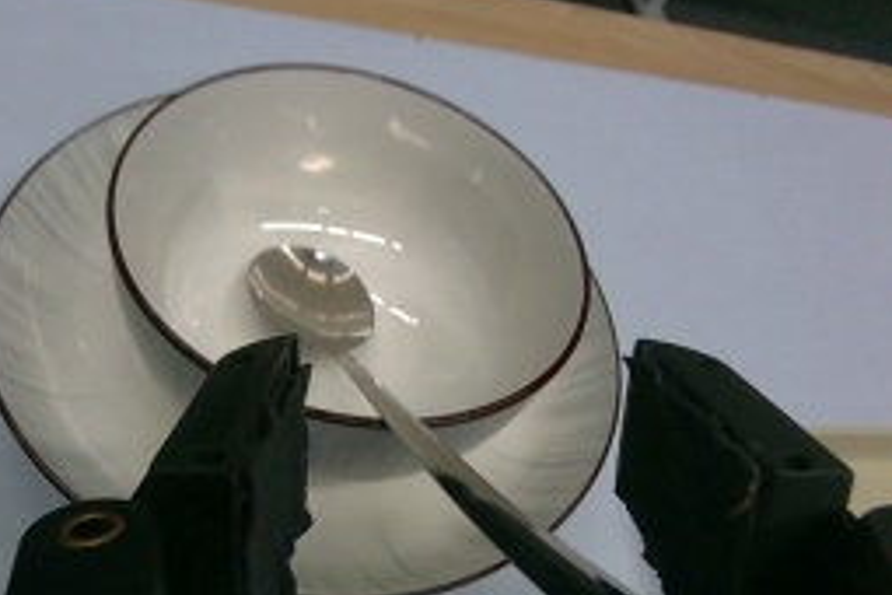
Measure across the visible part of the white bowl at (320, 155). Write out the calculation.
Physical size ≈ 11.5 cm
Opposite edges: (112, 176), (587, 295)
Apparent size = √((587 − 112)² + (295 − 176)²) = 490 px
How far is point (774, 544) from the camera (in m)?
0.074
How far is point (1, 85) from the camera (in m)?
0.274
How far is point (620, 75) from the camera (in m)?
0.388
